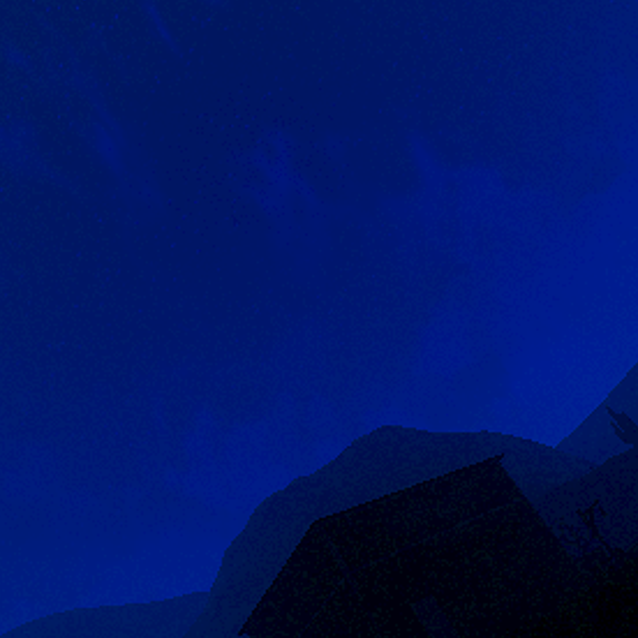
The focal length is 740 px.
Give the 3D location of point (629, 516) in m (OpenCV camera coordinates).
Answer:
(19.29, 12.10, 43.07)

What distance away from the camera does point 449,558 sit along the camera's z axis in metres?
24.3

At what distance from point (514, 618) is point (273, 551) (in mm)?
50297

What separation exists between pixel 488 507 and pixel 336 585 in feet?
25.7

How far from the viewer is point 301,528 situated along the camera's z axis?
69.7m

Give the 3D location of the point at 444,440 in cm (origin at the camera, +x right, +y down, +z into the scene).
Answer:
(1339, 1247, 7470)

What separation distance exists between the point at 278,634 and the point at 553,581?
431 inches

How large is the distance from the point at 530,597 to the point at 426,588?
12.1 ft

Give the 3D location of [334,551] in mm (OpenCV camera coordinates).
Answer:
(673, 8045, 25385)

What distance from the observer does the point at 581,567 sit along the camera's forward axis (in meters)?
29.2

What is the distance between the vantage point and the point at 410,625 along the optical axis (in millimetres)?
24291

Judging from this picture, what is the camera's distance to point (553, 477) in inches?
2427

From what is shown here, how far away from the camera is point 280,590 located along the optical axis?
28.4 meters

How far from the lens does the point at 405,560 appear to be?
26200 mm

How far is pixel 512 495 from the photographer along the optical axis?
3069cm

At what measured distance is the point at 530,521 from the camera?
2995 centimetres
